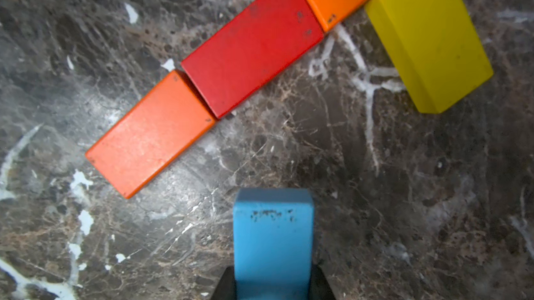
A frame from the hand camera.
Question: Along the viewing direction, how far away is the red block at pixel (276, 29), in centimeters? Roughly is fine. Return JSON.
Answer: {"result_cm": 10}

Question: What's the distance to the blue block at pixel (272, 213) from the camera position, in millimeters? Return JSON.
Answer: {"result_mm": 75}

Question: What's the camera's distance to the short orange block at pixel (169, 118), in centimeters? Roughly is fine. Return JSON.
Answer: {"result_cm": 10}

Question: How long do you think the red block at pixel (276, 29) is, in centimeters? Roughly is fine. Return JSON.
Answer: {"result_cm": 6}

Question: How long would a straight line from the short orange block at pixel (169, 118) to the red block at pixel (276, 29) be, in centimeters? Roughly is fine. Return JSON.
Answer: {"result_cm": 6}

